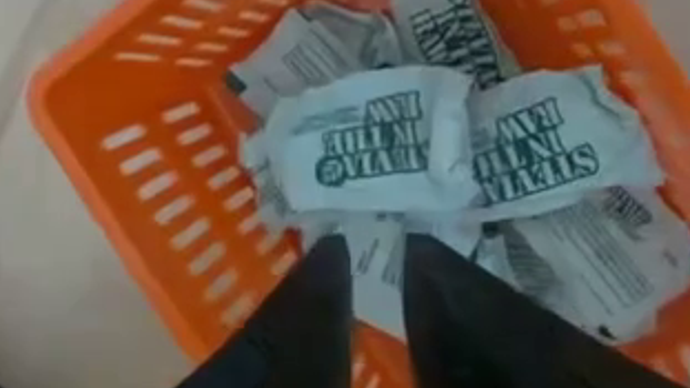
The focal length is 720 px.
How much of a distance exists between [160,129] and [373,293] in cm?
7.1

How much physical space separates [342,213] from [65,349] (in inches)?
4.55

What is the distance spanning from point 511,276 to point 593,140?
0.135 ft

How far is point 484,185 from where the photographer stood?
0.546 ft

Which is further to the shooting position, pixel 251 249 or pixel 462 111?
pixel 251 249

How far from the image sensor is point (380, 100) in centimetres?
16.7

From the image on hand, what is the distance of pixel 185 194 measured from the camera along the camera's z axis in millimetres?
179

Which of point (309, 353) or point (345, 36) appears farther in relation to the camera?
point (345, 36)

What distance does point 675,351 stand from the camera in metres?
0.187

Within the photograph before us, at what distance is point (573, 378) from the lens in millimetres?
66

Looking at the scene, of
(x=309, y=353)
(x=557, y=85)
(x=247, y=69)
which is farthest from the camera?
(x=247, y=69)

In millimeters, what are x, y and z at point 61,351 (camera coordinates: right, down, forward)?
(-95, 53, 240)

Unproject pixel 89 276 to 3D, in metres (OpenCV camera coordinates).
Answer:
(-0.082, 0.026, 0.229)

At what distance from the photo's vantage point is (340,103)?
6.70 inches

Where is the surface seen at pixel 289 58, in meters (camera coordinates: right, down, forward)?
(-0.014, -0.034, 0.177)

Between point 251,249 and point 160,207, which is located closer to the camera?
point 160,207

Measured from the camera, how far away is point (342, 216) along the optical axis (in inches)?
7.48

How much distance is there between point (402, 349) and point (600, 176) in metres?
0.078

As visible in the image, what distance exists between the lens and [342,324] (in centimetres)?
7.9

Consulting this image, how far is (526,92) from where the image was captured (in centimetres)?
16.1

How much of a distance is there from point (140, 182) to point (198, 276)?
2.6cm

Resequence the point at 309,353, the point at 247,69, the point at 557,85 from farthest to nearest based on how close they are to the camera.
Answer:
1. the point at 247,69
2. the point at 557,85
3. the point at 309,353
